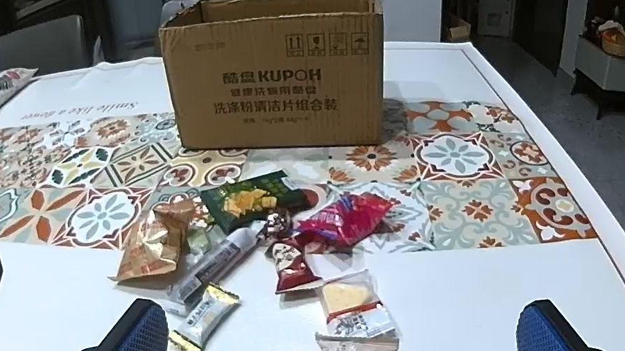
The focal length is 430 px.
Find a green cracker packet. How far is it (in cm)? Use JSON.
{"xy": [241, 202], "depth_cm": 36.0}
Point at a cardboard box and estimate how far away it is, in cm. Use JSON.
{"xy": [260, 71], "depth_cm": 42.7}
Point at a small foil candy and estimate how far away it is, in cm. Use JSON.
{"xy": [191, 337], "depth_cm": 26.2}
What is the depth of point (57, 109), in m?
0.649
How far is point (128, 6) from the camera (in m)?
1.596
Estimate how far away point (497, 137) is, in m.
0.490
